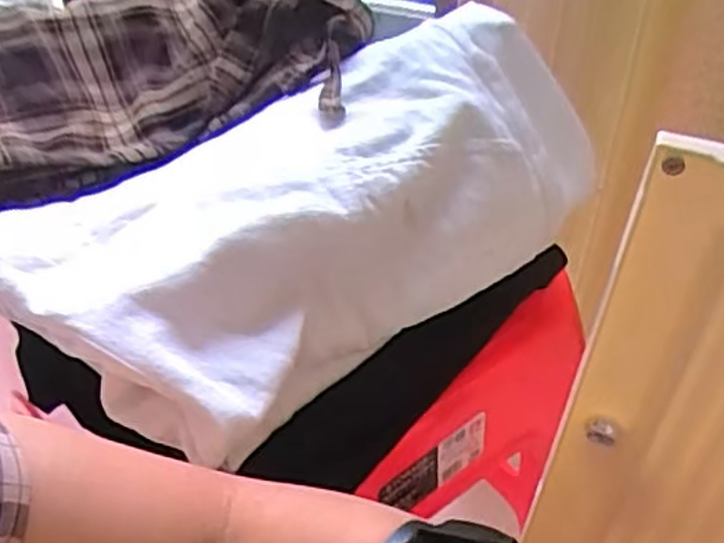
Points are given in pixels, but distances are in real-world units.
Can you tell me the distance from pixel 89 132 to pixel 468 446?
0.26 m

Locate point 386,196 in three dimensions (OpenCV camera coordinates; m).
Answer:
(0.011, -0.033, 0.363)

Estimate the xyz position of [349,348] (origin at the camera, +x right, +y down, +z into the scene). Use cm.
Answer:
(-0.6, 3.5, 37.6)

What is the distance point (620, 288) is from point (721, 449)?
0.07 m

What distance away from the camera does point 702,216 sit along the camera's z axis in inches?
9.31

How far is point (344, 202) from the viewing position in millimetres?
360

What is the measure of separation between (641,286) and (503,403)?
0.21m

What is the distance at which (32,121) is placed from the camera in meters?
0.40

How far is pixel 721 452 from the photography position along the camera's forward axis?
288 millimetres

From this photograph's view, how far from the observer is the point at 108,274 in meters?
0.32

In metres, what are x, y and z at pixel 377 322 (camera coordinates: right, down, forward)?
(0.007, 0.023, 0.376)

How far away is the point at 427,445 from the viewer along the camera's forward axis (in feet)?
1.35

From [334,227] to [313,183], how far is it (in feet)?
0.08

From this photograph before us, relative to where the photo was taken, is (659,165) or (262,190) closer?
(659,165)

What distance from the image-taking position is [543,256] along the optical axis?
43.8 centimetres

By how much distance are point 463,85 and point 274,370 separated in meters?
0.17

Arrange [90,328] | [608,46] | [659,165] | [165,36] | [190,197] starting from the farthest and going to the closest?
1. [608,46]
2. [165,36]
3. [190,197]
4. [90,328]
5. [659,165]

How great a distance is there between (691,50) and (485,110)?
1.202 ft

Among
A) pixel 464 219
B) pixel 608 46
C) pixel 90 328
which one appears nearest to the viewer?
pixel 90 328

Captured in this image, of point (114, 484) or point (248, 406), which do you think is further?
point (248, 406)

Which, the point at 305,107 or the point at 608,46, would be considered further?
the point at 608,46

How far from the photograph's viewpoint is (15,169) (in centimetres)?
37.8

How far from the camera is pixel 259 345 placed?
1.085ft
